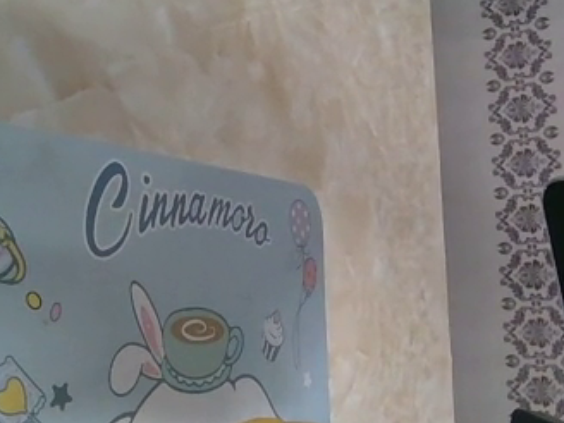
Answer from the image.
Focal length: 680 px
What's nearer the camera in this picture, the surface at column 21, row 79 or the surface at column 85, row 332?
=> The surface at column 85, row 332 is closer to the camera.
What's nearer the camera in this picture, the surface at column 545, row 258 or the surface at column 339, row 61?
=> The surface at column 339, row 61 is closer to the camera.
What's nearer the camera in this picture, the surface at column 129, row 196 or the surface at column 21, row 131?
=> The surface at column 21, row 131 is closer to the camera.
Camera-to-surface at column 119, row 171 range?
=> I'd say 16.3 cm.
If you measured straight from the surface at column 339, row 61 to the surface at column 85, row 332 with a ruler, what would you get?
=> Close to 36.7 cm.
